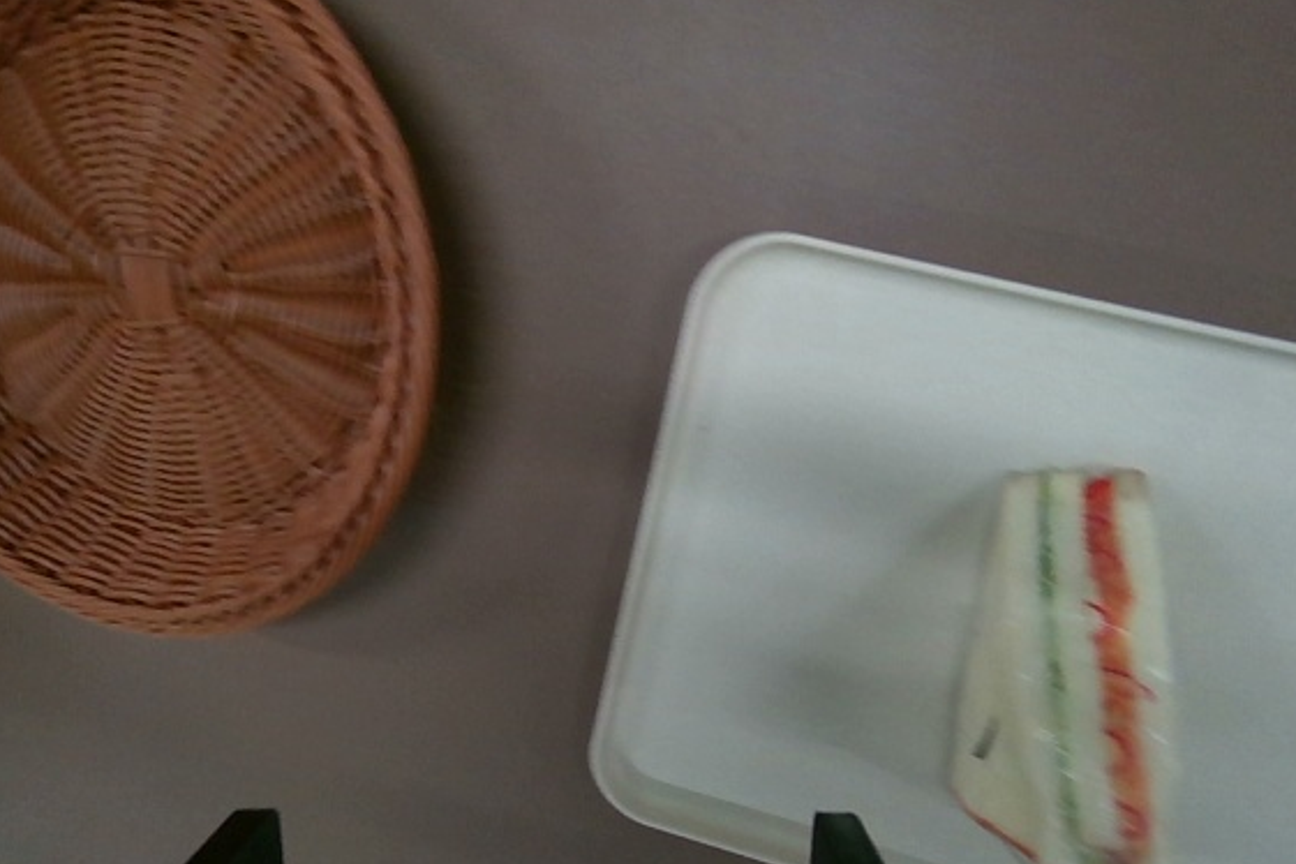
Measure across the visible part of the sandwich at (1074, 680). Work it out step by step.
True span ~ 7.8 cm
Opposite edges: (959, 680), (1172, 680)
Span in the image = 1172 - 959 = 213 px
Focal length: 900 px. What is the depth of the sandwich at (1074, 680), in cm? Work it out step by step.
Depth = focal length * true span / span in the image = 900 * 7.8 / 213 = 33.0 cm
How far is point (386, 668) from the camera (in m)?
0.437
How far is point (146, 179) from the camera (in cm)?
37.8
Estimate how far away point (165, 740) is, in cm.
48.5
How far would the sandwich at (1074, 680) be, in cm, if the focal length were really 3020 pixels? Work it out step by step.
Depth = focal length * true span / span in the image = 3020 * 7.8 / 213 = 110.6 cm
